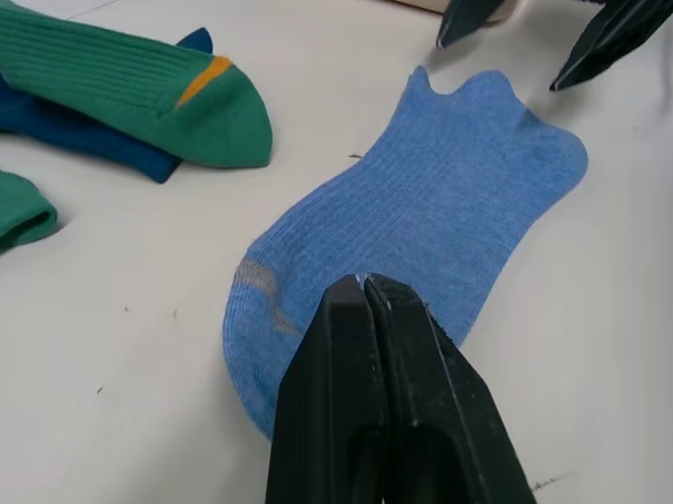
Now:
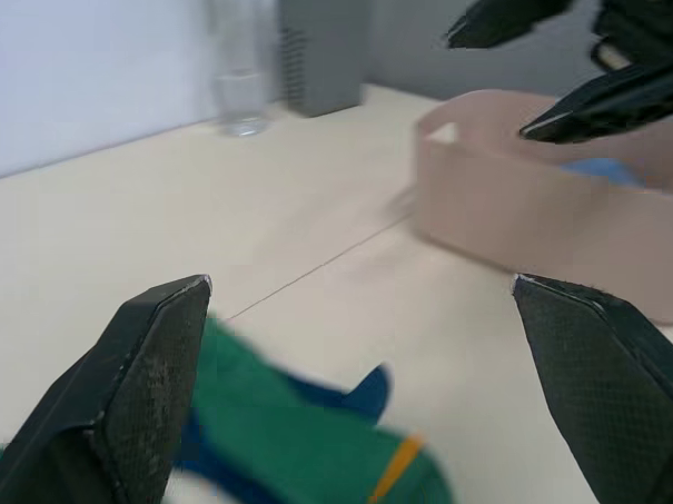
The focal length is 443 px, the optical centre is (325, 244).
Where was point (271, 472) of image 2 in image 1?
[79, 95]
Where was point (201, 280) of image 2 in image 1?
on the gripper
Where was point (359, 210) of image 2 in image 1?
out of view
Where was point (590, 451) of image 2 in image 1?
on the gripper
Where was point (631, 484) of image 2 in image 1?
on the gripper
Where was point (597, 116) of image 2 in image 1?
moved
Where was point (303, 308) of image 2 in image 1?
[130, 19]
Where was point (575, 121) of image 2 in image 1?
moved
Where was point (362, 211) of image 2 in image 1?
out of view
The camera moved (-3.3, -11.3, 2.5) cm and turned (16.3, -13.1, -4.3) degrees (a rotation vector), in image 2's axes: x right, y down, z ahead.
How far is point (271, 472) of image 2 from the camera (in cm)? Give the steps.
In image 1: (79, 95)
Lens distortion: small
Without the rotation = (79, 95) rotated by (-16.3, 13.1, 4.3) degrees = (213, 222)
Shift in y = 222 - 472 = -250 px
Pixels from centre = 222 - 244 = -22 px
Depth = (focal length * move down - pixels from centre * move ahead) / shift = (443 * (-11.3) - (-22) * 2.5) / (-250) = (-5005.9 - (-55)) / (-250) = -4950.9 / (-250) = 19.8 cm
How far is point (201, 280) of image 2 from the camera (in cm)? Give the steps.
In image 1: it moves with the camera, so can't triangulate
Estimated depth ~ 9.3 cm
